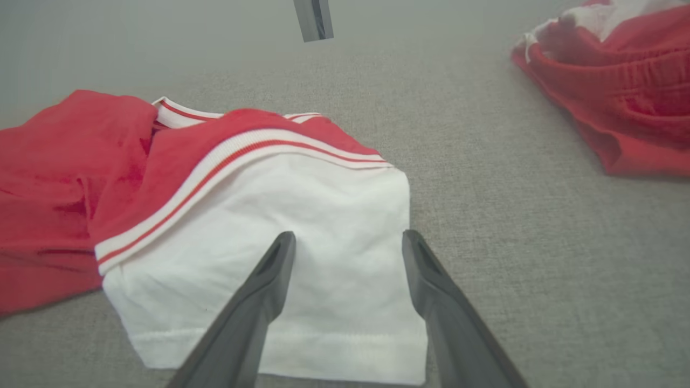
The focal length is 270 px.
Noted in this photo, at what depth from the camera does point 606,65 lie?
13.6 centimetres

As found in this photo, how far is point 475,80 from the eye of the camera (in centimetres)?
20.2

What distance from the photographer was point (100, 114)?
19.4 cm

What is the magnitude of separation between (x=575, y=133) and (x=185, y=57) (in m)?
0.749

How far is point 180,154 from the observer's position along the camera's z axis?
0.117m

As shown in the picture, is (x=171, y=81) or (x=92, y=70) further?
(x=92, y=70)

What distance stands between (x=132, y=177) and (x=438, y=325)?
0.146 metres

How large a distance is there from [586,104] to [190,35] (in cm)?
71.5

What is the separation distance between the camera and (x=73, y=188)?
0.127m

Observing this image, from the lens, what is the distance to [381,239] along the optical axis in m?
0.107

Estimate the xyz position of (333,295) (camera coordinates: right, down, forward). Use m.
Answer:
(-0.005, 0.032, 0.107)

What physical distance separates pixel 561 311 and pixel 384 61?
232 mm

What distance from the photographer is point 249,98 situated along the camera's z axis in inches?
9.12

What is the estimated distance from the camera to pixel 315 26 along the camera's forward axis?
567 mm

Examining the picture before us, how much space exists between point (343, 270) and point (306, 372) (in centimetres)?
4.6

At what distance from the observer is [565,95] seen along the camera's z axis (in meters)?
0.164

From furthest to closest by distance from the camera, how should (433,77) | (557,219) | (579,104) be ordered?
(433,77)
(579,104)
(557,219)

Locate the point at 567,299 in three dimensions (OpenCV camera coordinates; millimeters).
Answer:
(93, 35, 108)

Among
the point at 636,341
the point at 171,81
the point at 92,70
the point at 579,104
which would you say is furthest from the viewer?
the point at 92,70

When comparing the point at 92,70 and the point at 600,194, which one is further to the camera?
the point at 92,70

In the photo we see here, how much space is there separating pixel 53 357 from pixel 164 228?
0.345 ft

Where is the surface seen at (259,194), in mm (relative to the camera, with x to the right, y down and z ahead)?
(-33, -8, 102)

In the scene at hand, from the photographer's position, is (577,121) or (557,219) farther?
(577,121)
